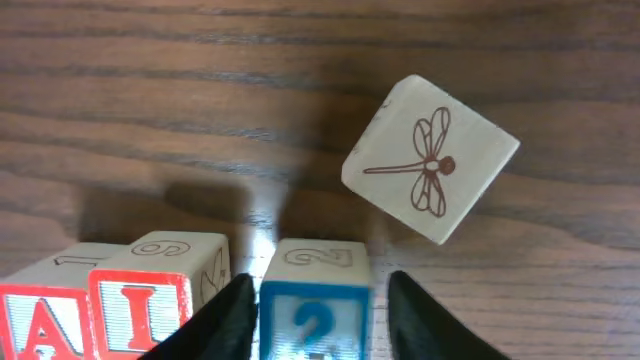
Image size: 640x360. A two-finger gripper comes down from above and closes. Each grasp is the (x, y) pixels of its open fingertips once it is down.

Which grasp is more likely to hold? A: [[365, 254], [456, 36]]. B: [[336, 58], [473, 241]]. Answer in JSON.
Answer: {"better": "B", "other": "blocked"}

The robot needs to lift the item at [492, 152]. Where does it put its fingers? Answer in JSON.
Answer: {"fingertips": [[332, 99], [481, 201]]}

